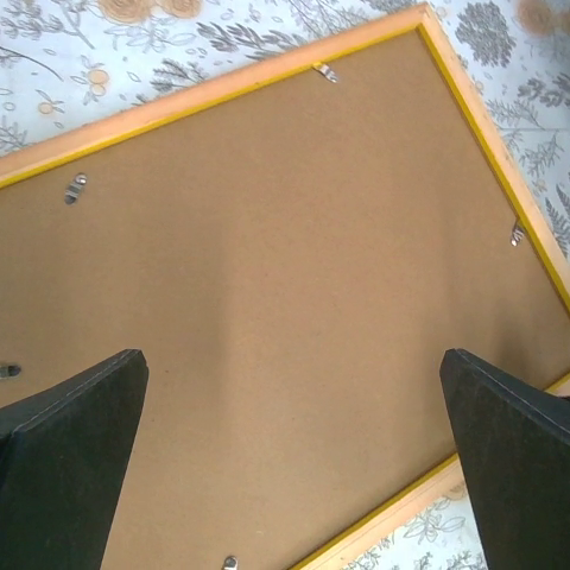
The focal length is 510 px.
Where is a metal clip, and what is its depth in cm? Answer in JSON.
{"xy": [76, 187], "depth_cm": 34.2}
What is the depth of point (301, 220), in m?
0.38
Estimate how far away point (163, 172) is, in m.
0.36
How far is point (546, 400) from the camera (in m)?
0.10
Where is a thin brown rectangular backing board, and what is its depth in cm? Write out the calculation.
Position in the image: (278, 248)
Edges: (148, 130), (373, 509)
Size in the image = sqrt((373 - 148)**2 + (509 - 130)**2) = 441 px
Real size ~ 31.2 cm
Depth = focal length * real size / size in the image = 510 * 31.2 / 441 = 36.1 cm
